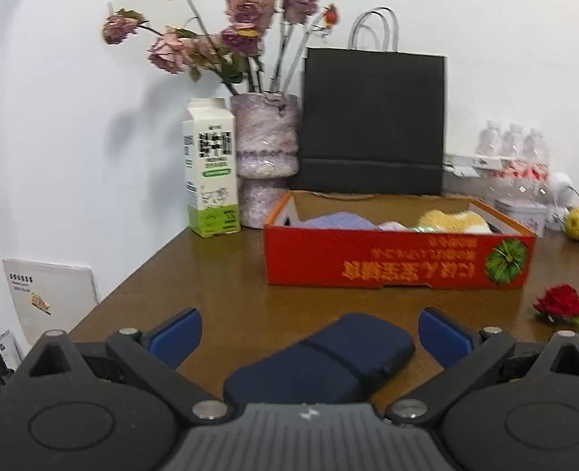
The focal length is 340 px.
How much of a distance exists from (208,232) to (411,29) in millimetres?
579

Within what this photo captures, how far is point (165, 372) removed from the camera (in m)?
0.074

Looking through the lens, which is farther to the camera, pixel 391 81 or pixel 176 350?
pixel 391 81

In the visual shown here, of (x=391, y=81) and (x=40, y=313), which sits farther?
(x=40, y=313)

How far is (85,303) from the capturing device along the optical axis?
0.837 m

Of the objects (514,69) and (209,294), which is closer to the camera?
(209,294)

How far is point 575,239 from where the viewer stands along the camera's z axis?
0.519 m

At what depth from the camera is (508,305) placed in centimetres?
31.7

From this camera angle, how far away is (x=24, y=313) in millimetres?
881

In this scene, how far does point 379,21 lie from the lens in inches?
23.20

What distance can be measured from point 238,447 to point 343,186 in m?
0.558

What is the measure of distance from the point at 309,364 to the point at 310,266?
0.569 ft

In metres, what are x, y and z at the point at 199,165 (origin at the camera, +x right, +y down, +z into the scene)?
(-0.147, -0.112, 0.533)

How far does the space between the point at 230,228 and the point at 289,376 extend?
41.7 centimetres

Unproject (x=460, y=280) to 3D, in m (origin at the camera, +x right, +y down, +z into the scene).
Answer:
(0.198, 0.054, 0.360)

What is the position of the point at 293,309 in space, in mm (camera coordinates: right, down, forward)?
(4, 74, 339)

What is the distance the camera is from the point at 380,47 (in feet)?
1.994

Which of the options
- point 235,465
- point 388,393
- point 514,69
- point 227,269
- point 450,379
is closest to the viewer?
point 235,465

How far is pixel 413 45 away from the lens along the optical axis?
1.960 feet

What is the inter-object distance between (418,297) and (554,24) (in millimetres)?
797

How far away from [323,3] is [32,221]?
95.4 centimetres

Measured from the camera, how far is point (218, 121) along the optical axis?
1.745ft

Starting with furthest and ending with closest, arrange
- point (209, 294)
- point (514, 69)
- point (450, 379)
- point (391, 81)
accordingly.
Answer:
point (514, 69), point (391, 81), point (209, 294), point (450, 379)
